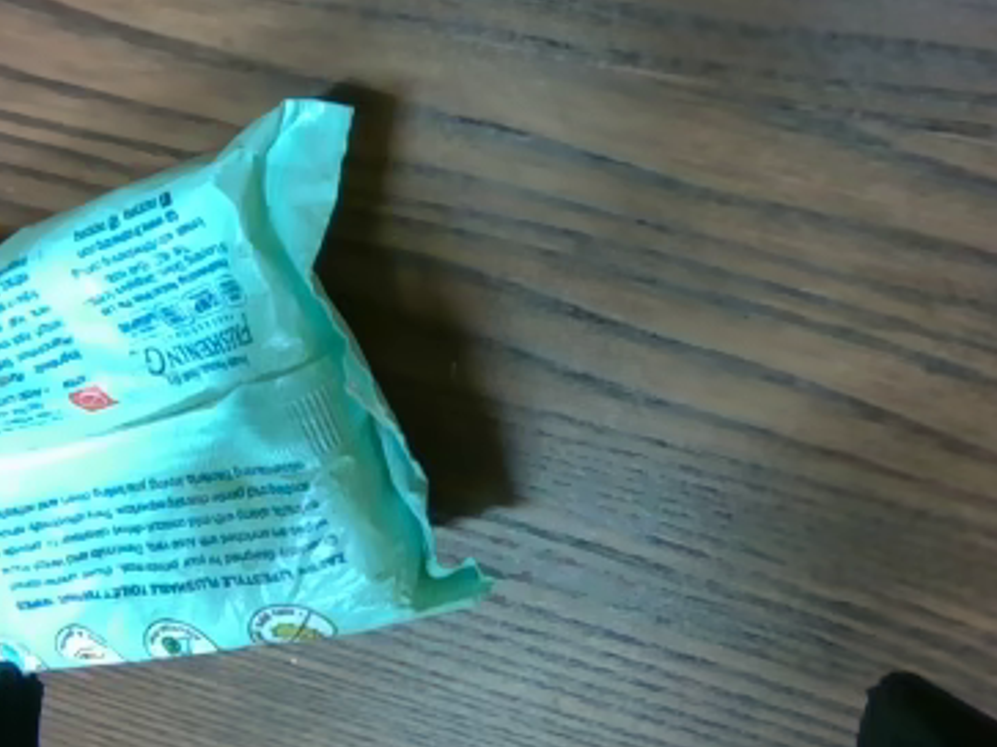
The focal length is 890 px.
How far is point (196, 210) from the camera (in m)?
0.109
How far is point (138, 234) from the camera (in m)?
0.113
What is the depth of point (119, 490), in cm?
13.4
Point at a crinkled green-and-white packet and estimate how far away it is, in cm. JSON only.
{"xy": [70, 421], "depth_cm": 12.8}
